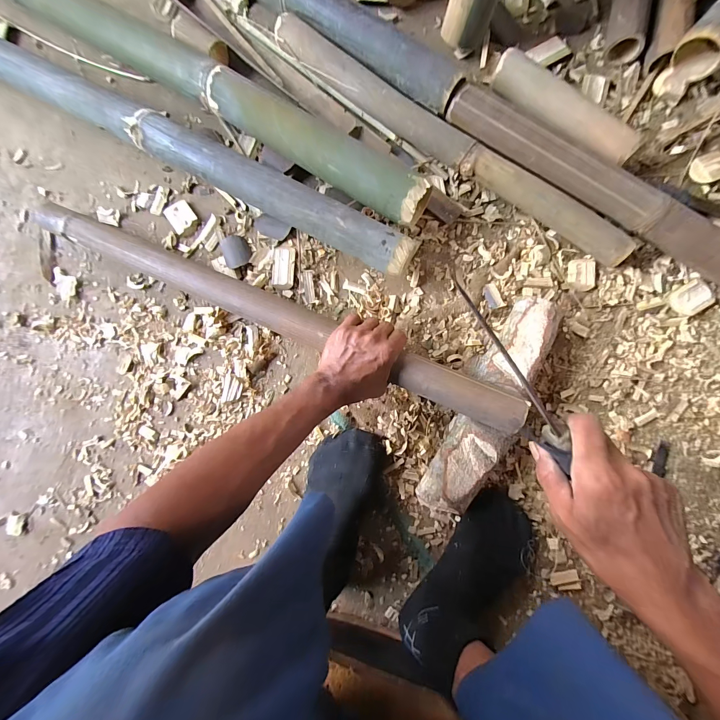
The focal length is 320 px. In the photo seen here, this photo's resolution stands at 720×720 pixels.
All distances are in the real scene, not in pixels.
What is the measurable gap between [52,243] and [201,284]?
33.5 cm

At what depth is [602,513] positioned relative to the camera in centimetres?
24.6

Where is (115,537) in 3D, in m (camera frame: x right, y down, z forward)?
(-0.176, 0.127, 0.230)

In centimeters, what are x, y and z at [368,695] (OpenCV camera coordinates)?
(1.0, 40.3, 38.5)

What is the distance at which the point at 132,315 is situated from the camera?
0.548 metres

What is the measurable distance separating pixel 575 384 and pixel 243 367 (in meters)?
0.523

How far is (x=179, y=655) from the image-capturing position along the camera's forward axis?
0.400ft

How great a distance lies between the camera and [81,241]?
52.7 centimetres

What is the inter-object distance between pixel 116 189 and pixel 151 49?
222 mm

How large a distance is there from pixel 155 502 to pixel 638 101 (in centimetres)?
84.0

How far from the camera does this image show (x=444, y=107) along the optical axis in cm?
48.4

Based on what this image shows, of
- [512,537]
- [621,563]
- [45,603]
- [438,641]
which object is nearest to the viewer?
[45,603]

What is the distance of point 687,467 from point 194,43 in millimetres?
1015

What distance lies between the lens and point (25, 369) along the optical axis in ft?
1.801

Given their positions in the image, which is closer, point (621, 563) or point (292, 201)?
point (621, 563)

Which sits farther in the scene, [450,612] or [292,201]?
[292,201]

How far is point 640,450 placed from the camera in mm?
471

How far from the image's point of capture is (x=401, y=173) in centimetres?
44.8

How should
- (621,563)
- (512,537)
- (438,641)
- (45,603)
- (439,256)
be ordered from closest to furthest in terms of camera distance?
(45,603)
(621,563)
(438,641)
(512,537)
(439,256)

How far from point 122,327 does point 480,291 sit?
60.2 centimetres

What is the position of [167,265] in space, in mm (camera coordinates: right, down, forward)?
(-296, -144, 490)

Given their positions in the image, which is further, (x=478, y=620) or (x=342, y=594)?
(x=342, y=594)

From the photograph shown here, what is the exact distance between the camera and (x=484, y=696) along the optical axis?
29.4cm
